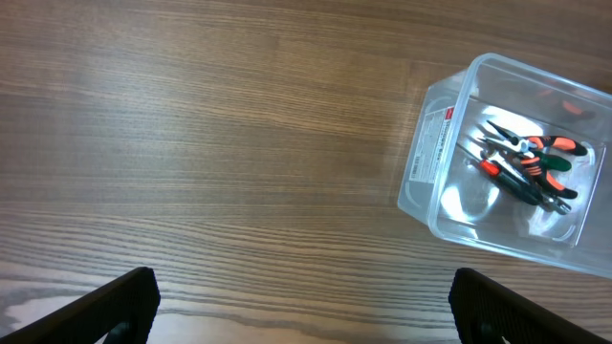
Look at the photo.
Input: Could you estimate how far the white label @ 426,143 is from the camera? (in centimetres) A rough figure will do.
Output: 34 centimetres
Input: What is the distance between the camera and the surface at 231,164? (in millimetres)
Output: 357 millimetres
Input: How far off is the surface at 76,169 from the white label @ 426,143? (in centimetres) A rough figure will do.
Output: 38 centimetres
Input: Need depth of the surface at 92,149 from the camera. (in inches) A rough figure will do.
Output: 13 inches
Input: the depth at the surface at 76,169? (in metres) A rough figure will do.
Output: 0.33 metres
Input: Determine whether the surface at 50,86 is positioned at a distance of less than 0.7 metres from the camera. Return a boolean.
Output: true
